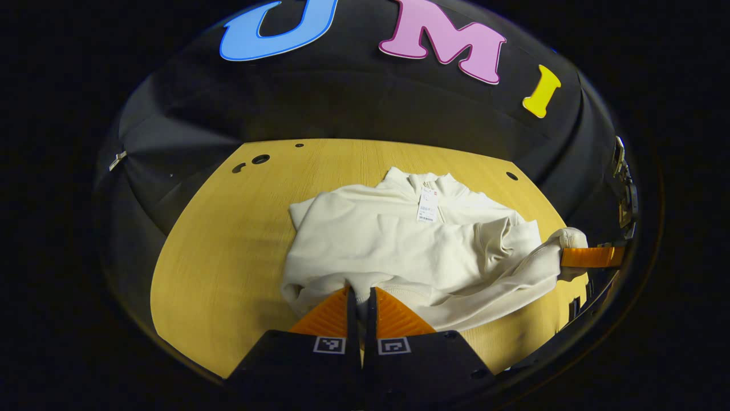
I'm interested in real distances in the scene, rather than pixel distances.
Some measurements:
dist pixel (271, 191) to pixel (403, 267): 303 millimeters
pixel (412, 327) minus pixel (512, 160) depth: -514 millimeters
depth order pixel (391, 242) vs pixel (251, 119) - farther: pixel (251, 119)
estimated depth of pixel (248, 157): 444 millimeters
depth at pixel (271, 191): 348 millimeters
